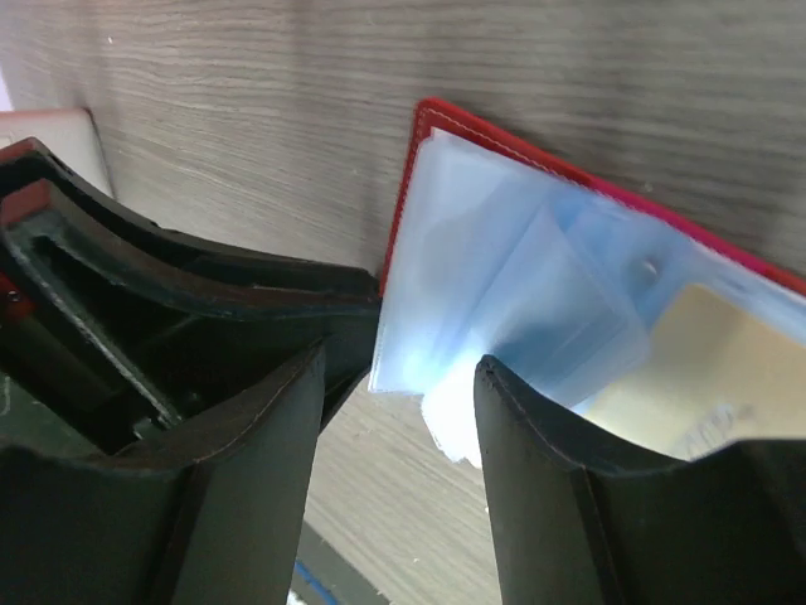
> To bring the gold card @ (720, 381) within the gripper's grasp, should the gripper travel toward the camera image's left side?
No.
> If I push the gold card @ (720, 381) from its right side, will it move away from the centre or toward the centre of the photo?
Toward the centre.
